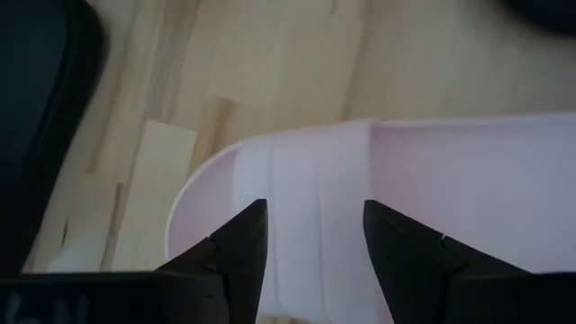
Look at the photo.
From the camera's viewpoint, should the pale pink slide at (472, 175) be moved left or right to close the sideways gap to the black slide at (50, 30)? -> Left.
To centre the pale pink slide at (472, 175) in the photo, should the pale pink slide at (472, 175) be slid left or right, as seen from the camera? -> Left.
